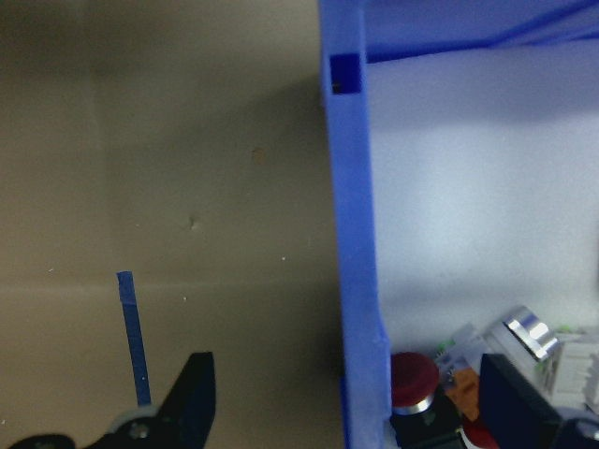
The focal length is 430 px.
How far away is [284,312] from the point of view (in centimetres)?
27.9

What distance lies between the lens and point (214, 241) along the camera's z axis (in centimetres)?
27.0

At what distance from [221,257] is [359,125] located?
170 millimetres

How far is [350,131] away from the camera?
0.407ft

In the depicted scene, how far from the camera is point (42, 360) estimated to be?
0.964ft

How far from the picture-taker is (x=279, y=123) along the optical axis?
0.252m

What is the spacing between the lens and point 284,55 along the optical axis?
0.800 feet

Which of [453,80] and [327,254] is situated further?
[327,254]

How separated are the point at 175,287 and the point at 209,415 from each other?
0.498ft

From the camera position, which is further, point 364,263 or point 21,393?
point 21,393

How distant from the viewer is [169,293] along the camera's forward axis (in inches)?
10.98

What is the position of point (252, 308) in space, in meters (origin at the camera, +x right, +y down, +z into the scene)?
(-0.033, 0.054, 0.279)

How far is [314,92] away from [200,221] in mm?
103

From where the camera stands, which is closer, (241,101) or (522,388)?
(522,388)

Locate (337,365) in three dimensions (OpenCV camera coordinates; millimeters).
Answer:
(22, 93, 286)

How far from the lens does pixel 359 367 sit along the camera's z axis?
143 mm

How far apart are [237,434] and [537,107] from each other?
0.279m
